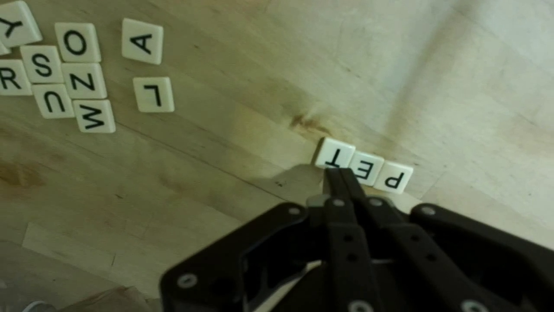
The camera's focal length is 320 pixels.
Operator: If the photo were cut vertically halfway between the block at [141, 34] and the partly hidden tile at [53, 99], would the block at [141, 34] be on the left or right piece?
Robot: right
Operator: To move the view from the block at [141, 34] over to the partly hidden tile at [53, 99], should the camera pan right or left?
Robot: left
